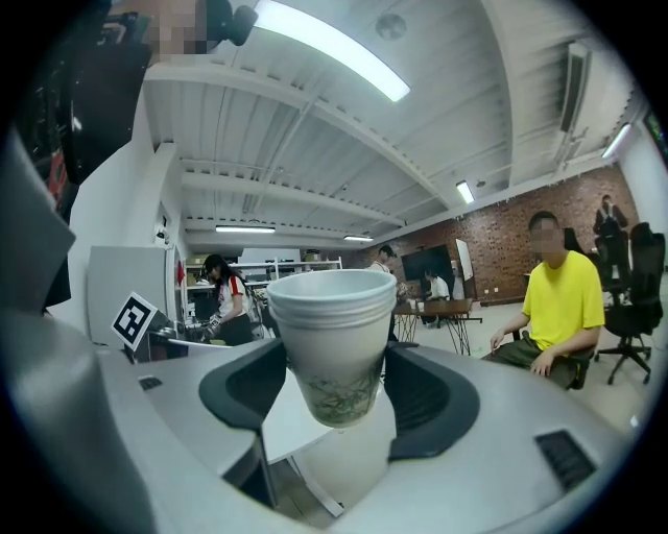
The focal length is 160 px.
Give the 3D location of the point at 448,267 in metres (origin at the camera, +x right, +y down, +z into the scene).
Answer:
(2.682, 0.068, 3.260)

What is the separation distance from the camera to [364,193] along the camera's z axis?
313.3 centimetres

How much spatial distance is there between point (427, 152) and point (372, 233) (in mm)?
3448

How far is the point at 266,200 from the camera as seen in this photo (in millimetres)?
2887

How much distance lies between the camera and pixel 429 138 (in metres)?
1.688

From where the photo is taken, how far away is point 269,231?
3266 millimetres

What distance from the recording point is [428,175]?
2.573 m

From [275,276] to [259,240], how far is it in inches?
47.79

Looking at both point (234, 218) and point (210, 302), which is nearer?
point (210, 302)

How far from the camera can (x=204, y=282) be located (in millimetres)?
2858

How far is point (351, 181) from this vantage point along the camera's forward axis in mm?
2690

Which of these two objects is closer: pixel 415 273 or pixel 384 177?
pixel 384 177

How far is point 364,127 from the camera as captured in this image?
4.924 feet

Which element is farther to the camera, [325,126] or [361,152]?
[361,152]

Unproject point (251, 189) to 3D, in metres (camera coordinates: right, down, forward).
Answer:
(-1.312, -1.189, 2.189)

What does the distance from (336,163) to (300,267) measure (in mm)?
2997

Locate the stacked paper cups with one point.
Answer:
(332, 323)

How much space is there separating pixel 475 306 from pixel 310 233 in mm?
4915
